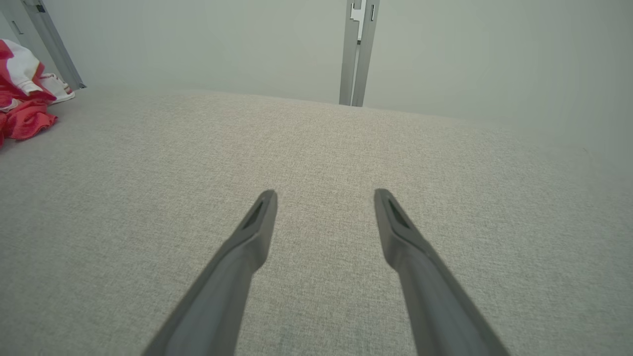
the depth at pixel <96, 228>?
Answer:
21.6 cm
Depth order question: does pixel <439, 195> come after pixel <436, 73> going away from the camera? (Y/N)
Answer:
N
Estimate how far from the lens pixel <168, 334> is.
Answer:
5.4 cm
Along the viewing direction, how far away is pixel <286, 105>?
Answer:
43.4 cm
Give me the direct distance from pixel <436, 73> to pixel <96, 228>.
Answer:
76.3 cm
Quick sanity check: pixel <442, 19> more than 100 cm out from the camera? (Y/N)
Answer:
N
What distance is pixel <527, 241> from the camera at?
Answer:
22.1 cm
